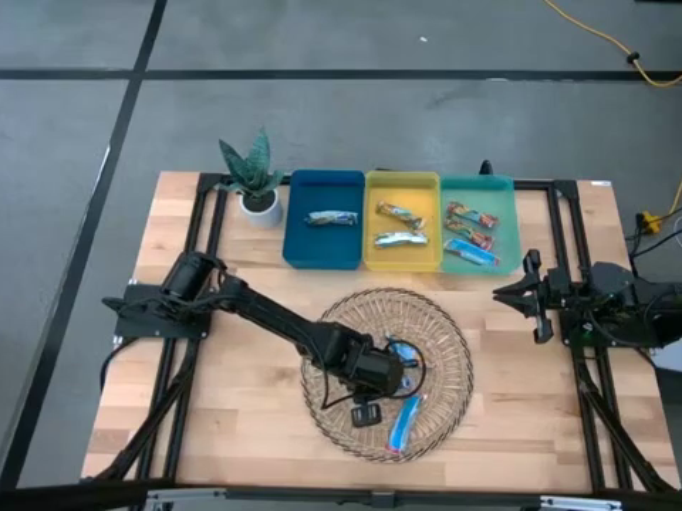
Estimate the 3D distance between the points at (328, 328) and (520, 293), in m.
0.404
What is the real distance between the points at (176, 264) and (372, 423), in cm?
43.9
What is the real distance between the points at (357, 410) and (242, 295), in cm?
32.7
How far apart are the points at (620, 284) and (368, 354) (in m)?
0.454
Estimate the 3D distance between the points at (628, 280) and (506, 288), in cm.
21.0
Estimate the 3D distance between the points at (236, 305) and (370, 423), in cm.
34.1
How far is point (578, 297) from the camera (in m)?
0.856
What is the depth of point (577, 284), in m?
0.866
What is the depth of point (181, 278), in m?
0.685
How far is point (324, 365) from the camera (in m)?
0.733
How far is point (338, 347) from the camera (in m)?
0.741
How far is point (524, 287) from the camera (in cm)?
88.2
